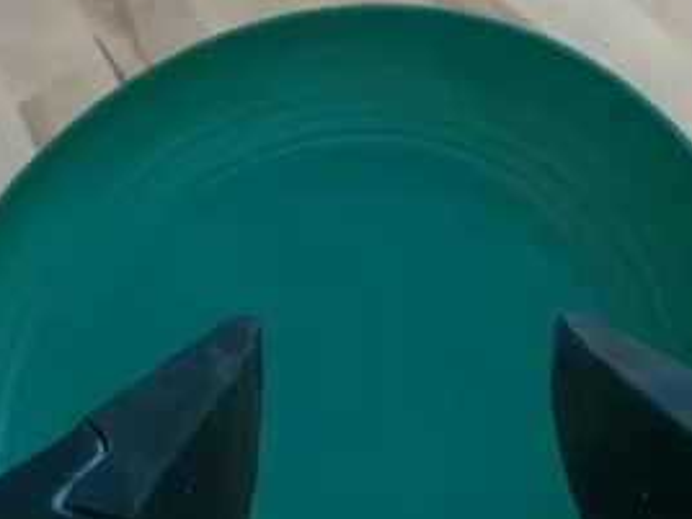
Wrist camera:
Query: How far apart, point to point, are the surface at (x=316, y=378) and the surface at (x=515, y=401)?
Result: 61 millimeters
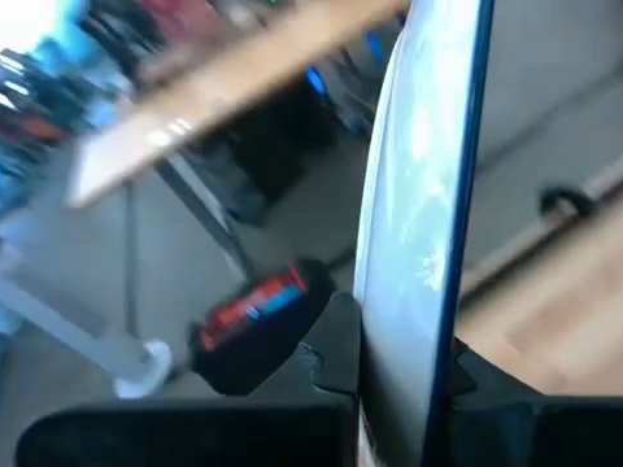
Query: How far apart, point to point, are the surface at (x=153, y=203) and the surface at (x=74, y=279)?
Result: 730 millimeters
